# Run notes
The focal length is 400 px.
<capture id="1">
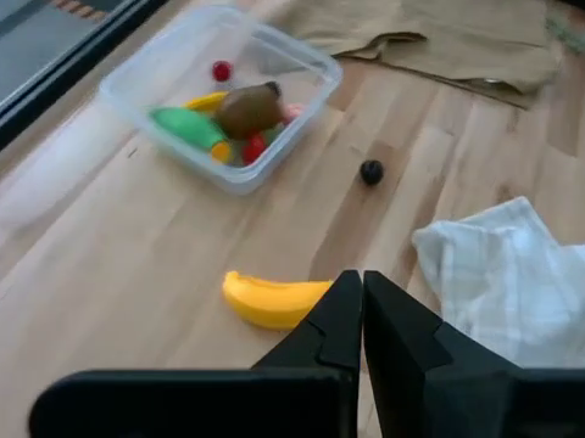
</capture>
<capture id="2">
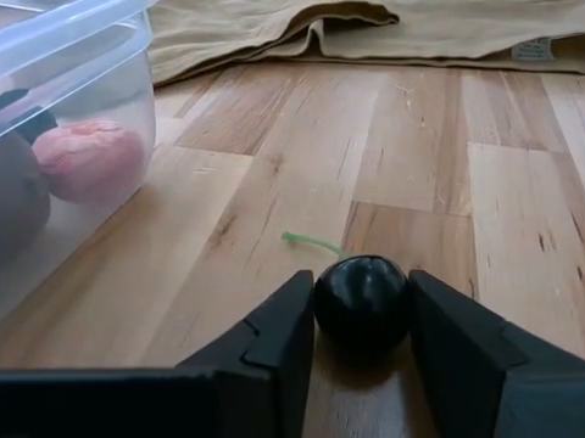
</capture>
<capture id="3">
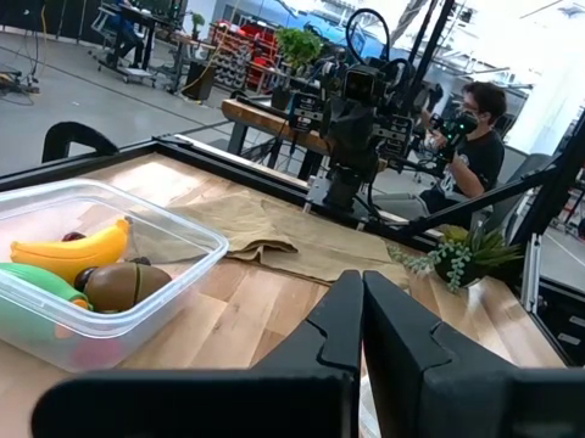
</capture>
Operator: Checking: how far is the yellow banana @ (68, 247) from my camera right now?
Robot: Approx. 34.7 centimetres.
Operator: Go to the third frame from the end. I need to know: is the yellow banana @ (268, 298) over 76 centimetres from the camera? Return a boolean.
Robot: False
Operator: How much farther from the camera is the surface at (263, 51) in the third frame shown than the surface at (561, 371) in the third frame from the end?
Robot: 475.0 centimetres.
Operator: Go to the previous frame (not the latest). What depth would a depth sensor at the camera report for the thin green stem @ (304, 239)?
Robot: Approx. 13.1 centimetres.
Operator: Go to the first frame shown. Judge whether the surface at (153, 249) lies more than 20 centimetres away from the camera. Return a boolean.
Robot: True
